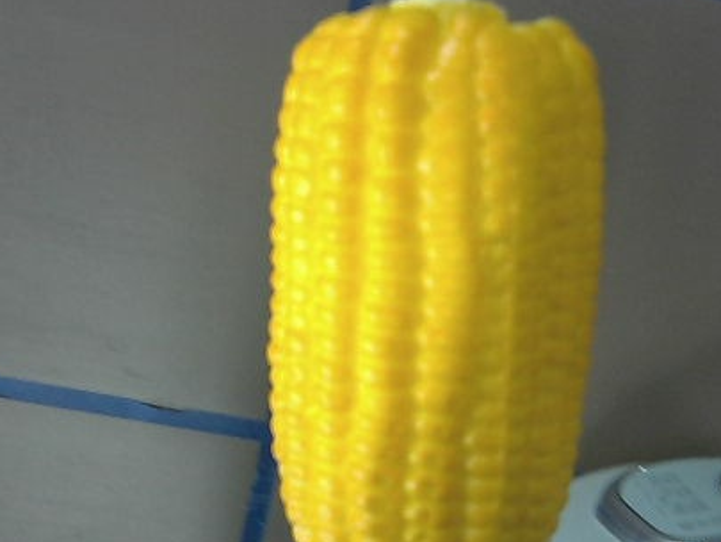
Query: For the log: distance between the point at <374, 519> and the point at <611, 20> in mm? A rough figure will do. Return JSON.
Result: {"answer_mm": 319}
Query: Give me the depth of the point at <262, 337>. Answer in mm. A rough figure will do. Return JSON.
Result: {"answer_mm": 377}
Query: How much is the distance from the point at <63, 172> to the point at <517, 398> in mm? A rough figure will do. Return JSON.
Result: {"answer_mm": 301}
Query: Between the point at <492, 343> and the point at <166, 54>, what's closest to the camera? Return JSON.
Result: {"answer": "point at <492, 343>"}
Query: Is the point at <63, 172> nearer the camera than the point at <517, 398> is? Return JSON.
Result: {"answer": false}
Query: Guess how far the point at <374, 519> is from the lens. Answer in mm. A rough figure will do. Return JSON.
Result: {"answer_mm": 112}
